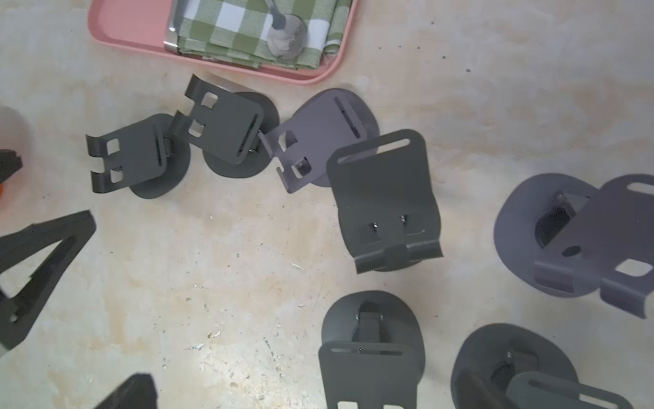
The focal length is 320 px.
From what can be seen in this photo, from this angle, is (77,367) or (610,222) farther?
(77,367)

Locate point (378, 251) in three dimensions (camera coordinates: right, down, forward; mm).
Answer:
(35, 30, 226)

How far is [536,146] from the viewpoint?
26.5 centimetres

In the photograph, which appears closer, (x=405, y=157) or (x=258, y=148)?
(x=405, y=157)

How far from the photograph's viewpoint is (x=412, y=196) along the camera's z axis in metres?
0.203

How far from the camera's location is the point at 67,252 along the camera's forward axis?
19.6 centimetres

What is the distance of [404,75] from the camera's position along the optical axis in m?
0.290

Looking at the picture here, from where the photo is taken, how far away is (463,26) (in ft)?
0.933

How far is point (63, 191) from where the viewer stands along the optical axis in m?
0.352

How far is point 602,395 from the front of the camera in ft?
0.607

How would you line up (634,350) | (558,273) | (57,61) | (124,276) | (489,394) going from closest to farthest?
1. (489,394)
2. (558,273)
3. (634,350)
4. (124,276)
5. (57,61)

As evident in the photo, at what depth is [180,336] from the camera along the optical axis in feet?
1.010

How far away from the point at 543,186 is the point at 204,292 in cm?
30.5

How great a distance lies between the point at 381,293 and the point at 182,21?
1.028 feet

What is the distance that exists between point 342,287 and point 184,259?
159 millimetres

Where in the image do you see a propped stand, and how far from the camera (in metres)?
(369, 368), 0.197 metres

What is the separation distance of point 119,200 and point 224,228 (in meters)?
0.131

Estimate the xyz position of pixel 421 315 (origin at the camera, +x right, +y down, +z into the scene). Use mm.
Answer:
(76, 84, 269)
